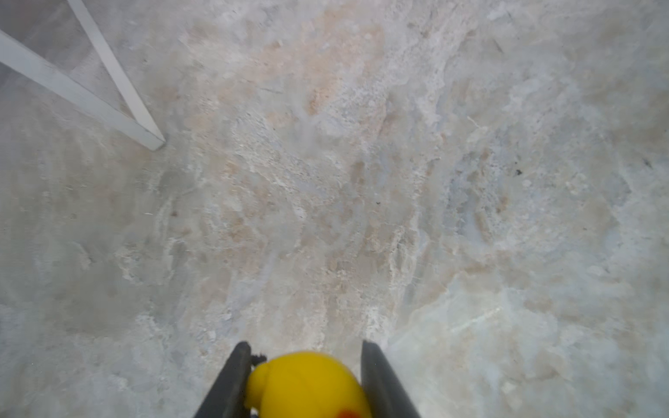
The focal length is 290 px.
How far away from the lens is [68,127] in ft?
0.756

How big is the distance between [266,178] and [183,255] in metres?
0.082

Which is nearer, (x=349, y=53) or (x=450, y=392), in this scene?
(x=450, y=392)

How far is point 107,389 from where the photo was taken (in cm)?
19.8

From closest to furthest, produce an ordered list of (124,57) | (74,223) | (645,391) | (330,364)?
1. (330,364)
2. (645,391)
3. (74,223)
4. (124,57)

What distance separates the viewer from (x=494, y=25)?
0.231 meters

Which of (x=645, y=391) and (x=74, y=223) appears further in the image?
(x=74, y=223)

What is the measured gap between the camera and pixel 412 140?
0.219 m

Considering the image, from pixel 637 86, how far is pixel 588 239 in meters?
0.109

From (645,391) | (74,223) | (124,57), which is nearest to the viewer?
(645,391)

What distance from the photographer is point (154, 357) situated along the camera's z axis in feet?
0.659

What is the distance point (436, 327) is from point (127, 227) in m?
0.237

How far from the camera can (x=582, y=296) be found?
0.660 feet

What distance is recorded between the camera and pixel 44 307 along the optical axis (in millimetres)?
208

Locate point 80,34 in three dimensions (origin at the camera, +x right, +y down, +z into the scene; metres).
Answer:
(-0.240, -0.155, 0.245)

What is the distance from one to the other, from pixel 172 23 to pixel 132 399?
11.28 inches

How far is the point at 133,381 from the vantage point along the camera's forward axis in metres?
0.199

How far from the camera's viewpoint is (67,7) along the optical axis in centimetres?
25.0

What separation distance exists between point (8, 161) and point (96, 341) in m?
0.175

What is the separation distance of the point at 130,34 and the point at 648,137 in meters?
0.411

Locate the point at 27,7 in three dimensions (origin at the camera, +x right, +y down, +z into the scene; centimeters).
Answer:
(-30.8, -19.1, 25.2)

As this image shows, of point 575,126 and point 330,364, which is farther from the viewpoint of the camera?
point 575,126

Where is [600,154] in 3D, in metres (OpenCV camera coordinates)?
(0.178, -0.035, 0.214)
